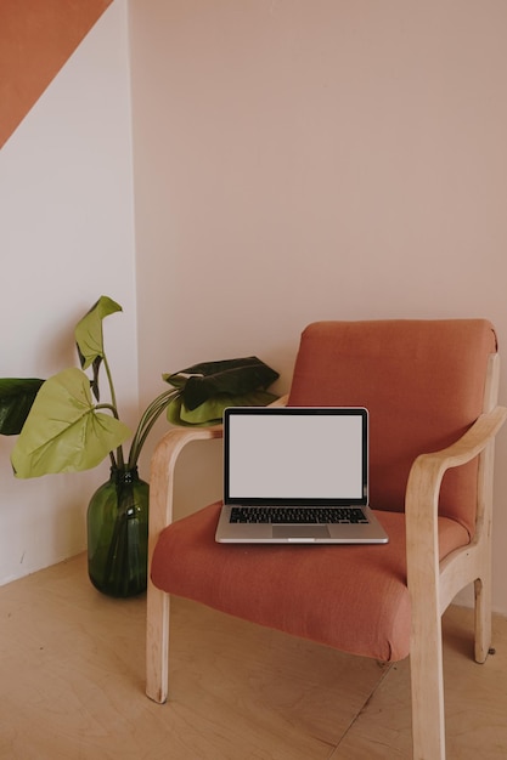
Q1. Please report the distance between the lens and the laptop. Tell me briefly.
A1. The laptop lies at roughly 1.89 meters from the camera.

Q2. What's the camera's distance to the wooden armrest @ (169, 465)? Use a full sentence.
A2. The picture puts the wooden armrest @ (169, 465) at a depth of 1.89 meters.

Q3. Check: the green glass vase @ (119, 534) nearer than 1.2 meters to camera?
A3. No

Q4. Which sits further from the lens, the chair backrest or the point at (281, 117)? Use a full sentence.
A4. Of the point at (281, 117) and the chair backrest, the one sitting further away is the point at (281, 117).

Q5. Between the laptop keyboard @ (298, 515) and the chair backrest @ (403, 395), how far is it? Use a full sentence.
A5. Measured in 3D, the distance from the chair backrest @ (403, 395) to the laptop keyboard @ (298, 515) is 0.39 meters.

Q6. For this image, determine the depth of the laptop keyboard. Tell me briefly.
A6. The laptop keyboard is at a depth of 1.85 meters.

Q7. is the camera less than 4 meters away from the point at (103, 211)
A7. Yes

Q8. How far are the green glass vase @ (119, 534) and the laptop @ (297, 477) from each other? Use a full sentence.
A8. As the crow flies, the green glass vase @ (119, 534) to the laptop @ (297, 477) is 0.66 meters.

